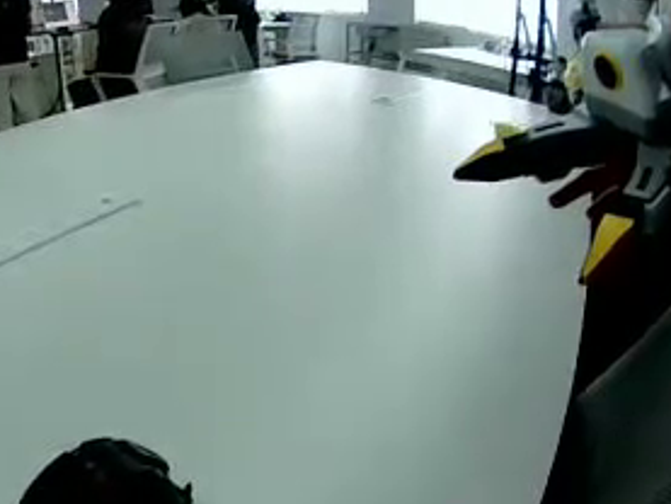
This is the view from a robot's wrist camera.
Any idea how far the point at (456, 362) is from the point at (483, 105)? Measure in cm. Round it. Digits only. 132
From the camera, how far is the point at (483, 105)? Measure in cm. Round it. Digits only. 156
From this vantage point, how far off is the point at (456, 362)? Measure in cm. Round it. Digits only. 43
Is the point at (90, 139) nearer the camera than the point at (228, 374) is? Answer yes or no. no
